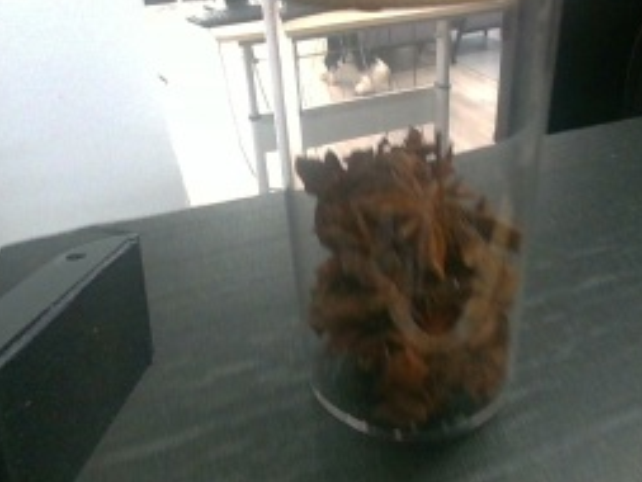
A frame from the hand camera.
Distance of the point at 57,79 from camera < 3.4m?
[a] No
[b] Yes
b
Distance of the point at 110,82 from camera < 1m?
[a] No
[b] Yes
a
Distance of the point at 54,19 from camera < 0.7m?
[a] Yes
[b] No
b
Distance of the point at 90,39 from camera < 2.3m?
[a] Yes
[b] No
a
